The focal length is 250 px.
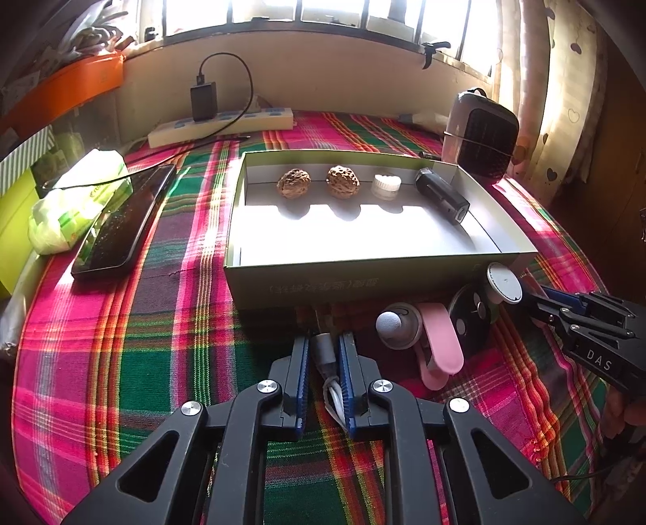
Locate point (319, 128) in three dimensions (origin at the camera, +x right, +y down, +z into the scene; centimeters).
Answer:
(-0.6, -25.1, 37.7)

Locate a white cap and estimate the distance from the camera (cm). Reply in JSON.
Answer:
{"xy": [386, 186], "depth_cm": 21.8}

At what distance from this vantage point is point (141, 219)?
6.69 inches

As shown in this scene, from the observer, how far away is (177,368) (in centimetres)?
11.2

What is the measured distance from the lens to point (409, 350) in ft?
0.435

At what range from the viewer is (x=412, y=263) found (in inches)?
5.17

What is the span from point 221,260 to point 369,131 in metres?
0.377

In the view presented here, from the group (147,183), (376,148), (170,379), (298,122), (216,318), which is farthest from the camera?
(298,122)

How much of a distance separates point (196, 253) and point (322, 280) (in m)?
0.101

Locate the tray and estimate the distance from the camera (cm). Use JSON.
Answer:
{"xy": [363, 278], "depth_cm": 13.3}

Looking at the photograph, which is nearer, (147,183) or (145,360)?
(145,360)

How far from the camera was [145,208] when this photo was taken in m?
0.179

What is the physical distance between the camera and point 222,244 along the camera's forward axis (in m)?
0.172

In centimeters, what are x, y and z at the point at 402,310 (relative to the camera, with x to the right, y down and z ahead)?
(4.3, 1.9, 12.8)

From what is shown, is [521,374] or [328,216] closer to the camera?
[521,374]

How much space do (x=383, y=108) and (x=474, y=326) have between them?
55.3 cm

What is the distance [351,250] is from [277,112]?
12.73 inches

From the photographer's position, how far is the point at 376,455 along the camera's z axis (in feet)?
0.308

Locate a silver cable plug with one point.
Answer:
(326, 355)

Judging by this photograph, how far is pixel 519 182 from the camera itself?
0.384m
